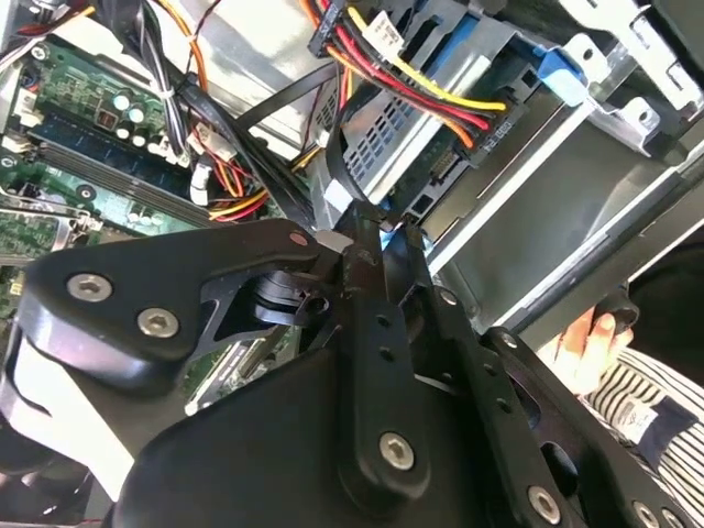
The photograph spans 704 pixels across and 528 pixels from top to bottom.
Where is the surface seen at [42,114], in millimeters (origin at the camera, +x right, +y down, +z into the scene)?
(-167, -80, 235)

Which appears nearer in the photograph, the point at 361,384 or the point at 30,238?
the point at 361,384

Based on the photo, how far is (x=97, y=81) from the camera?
0.791 ft

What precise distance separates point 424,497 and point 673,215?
0.15m

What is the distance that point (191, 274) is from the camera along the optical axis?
0.08m

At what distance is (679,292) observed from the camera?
2.244 feet

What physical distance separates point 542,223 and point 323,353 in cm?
17.1

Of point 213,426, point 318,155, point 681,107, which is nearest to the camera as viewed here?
point 213,426

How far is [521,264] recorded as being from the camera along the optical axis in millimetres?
221

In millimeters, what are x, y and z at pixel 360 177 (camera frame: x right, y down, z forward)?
(4, -35, 180)

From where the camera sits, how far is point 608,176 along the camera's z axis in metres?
0.19

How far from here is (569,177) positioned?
21.2cm

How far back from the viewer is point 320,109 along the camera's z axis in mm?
237

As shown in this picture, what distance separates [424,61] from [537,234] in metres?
0.10

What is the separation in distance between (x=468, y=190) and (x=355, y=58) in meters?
0.06

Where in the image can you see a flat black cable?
(336,154)

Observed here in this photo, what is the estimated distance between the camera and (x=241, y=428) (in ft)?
0.21

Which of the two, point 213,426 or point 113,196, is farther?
point 113,196
